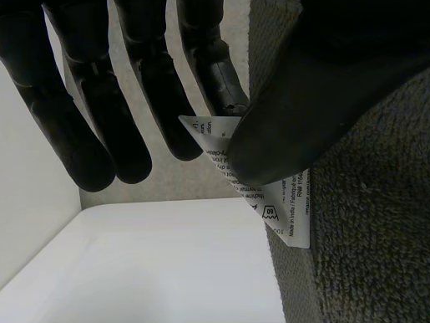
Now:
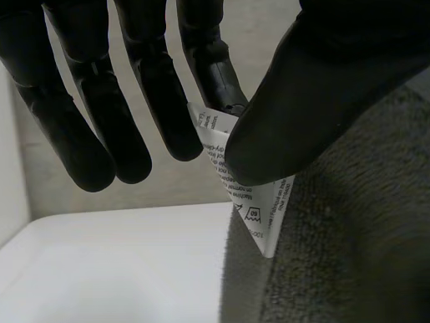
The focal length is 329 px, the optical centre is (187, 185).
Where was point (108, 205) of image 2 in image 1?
[156, 196]
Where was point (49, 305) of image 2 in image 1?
[110, 290]
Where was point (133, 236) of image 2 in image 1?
[184, 226]
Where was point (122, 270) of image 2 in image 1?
[178, 259]
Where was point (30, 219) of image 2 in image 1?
[81, 208]
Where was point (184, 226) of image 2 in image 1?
[236, 217]
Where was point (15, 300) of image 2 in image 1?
[76, 284]
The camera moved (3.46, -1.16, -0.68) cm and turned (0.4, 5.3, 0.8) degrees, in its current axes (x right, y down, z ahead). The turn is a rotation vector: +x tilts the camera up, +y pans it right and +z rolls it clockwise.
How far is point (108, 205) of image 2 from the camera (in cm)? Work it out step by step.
Same point in image 1: (156, 196)
Lens distortion: small
Without the rotation = (156, 196) rotated by (-0.4, -5.3, -0.8) degrees = (125, 199)
Shift in x = 125 − 108 = 17 px
Pixels from centre = 125 − 187 = -62 px
Depth = (focal length × move right − pixels from centre × move ahead) ÷ shift = (329 × 3.46 − (-62) × (-0.68)) ÷ 17 = (1138.34 − 42.16) ÷ 17 = 1096.18 ÷ 17 = 64.5 cm
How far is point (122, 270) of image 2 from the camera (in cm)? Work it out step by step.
Same point in image 1: (178, 259)
Lens distortion: small
Without the rotation = (178, 259) rotated by (-0.4, -5.3, -0.8) degrees = (148, 262)
Shift in x = 148 − 122 = 26 px
Pixels from centre = 148 − 187 = -39 px
Depth = (focal length × move right − pixels from centre × move ahead) ÷ shift = (329 × 3.46 − (-39) × (-0.68)) ÷ 26 = (1138.34 − 26.52) ÷ 26 = 1111.82 ÷ 26 = 42.8 cm
